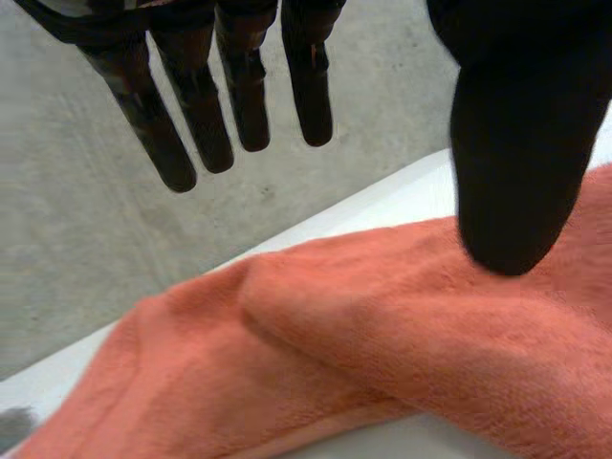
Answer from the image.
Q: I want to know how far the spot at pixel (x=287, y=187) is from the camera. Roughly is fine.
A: ~66 cm
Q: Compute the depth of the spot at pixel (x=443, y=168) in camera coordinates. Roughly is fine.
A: ~60 cm
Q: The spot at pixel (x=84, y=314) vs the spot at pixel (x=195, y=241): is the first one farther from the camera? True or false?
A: False
